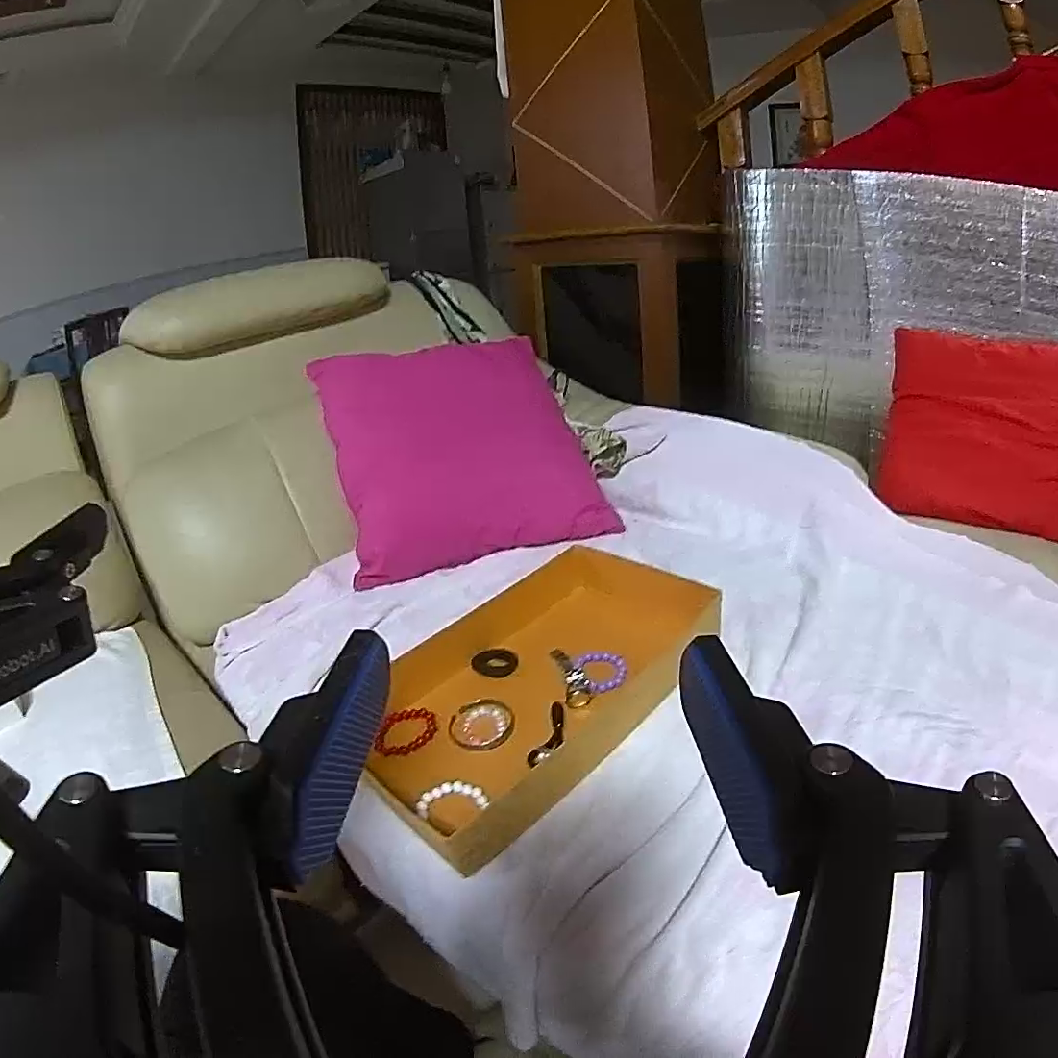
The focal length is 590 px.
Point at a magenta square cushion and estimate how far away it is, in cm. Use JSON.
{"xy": [463, 461], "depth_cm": 83.8}
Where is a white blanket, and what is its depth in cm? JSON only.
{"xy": [624, 929], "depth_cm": 33.0}
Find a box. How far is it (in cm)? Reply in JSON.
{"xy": [586, 600], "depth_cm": 69.8}
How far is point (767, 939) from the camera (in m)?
0.291
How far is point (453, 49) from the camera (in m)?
3.963
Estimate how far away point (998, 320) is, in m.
0.857
